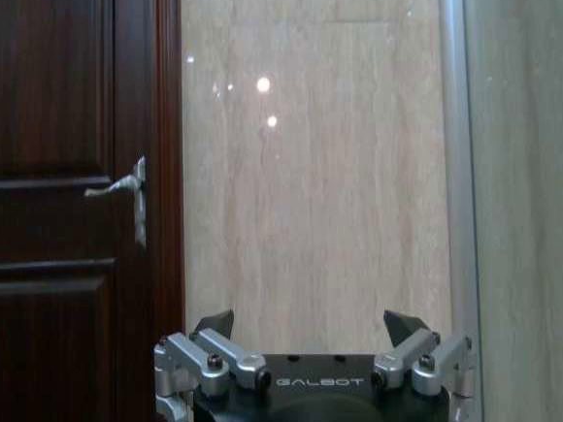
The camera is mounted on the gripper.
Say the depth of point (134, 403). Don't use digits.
Seventy centimetres
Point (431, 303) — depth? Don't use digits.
Fifty-nine centimetres
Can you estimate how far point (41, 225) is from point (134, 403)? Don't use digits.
Thirty-six centimetres
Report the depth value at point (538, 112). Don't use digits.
Fifty-nine centimetres
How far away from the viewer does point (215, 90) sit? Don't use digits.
Sixty-two centimetres
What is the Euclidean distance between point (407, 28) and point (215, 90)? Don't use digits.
Thirty-nine centimetres
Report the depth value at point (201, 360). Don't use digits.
Thirteen centimetres
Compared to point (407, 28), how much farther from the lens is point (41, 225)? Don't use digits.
Eleven centimetres
